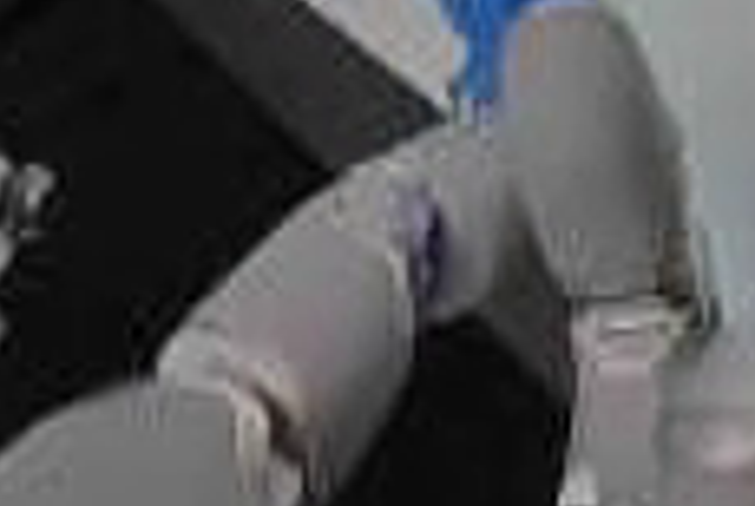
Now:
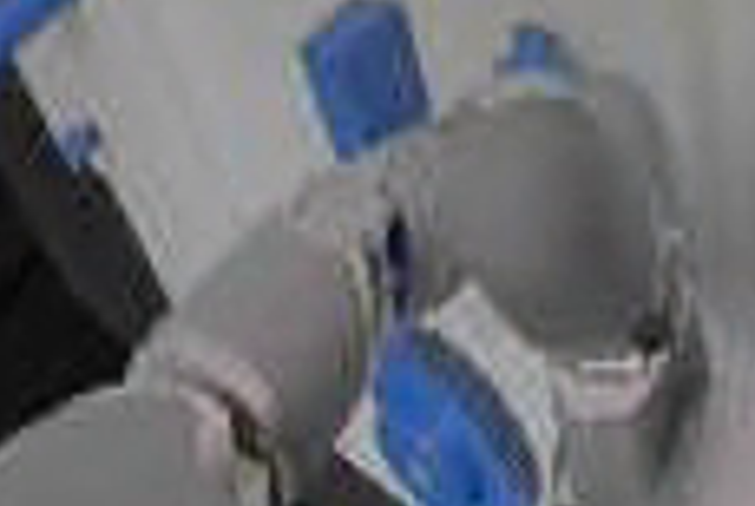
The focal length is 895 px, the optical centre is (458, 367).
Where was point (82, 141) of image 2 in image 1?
out of view
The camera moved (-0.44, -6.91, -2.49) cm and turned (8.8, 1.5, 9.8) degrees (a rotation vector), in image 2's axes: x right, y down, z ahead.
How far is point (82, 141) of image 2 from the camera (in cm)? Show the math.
Same point in image 1: out of view, so can't triangulate
Depth by eye ~ 31.0 cm
